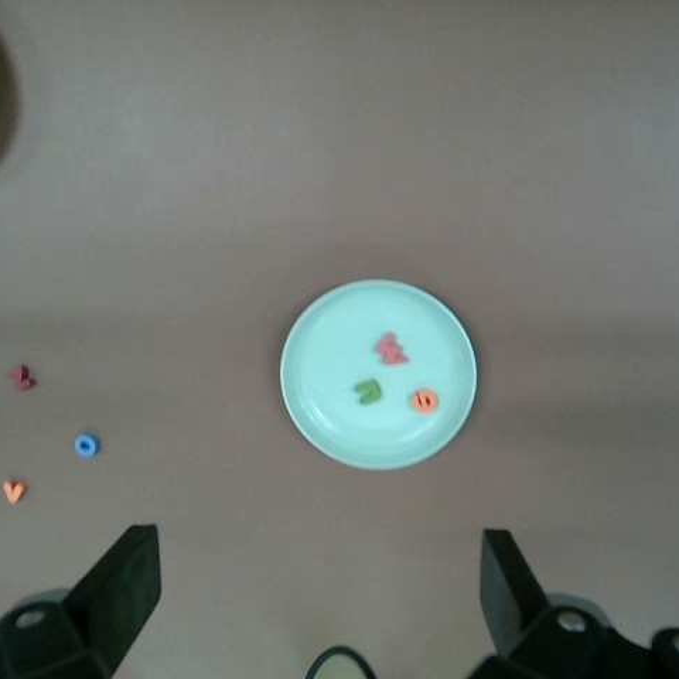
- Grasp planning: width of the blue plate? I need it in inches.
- 8 inches.
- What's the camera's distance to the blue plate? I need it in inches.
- 23 inches.
